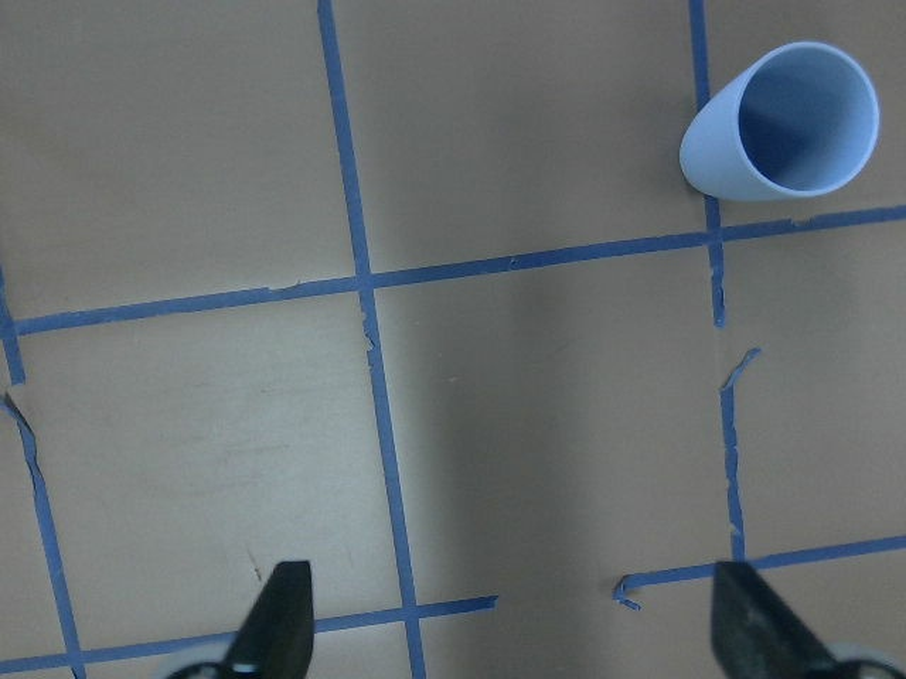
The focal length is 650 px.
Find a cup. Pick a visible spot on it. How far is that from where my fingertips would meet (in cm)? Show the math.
Where the fingertips would meet: at (507, 576), depth ≈ 16.0 cm
Cup: at (787, 130), depth ≈ 40.2 cm
Ahead = object depth - fingertip depth = 40.2 - 16.0 = 24.2 cm
Right of the fingertips ≈ 19.0 cm
Down from the fingertips ≈ -18.6 cm
Straight-line distance = √(ahead² + right² + down²) = √(24.2² + 19.0² + (-18.6)²) = 36.0 cm
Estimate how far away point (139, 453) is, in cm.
44.9
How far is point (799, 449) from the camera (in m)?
0.468
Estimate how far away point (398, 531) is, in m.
0.463
